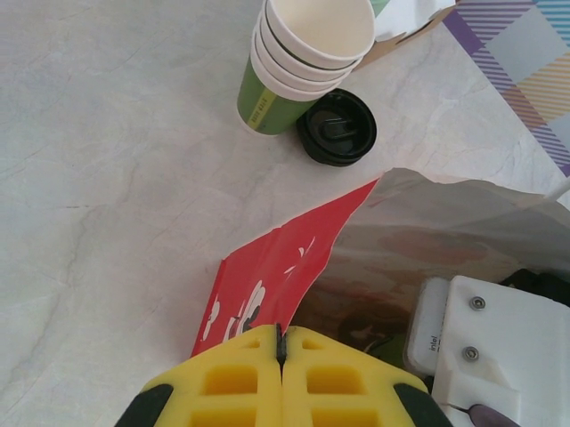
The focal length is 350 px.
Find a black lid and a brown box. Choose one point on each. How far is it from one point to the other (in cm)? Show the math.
Black lid: pixel (337, 128), depth: about 40.3 cm
Brown box: pixel (383, 48), depth: about 44.8 cm
Offset across the image: about 13.4 cm
Depth offset = 44.8 - 40.3 = 4.5 cm
Distance = sqrt(offset across the image^2 + depth offset^2) = sqrt(13.4^2 + 4.5^2) = 14.1 cm
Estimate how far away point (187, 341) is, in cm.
31.1
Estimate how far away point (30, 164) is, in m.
0.303
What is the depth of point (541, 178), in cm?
54.7
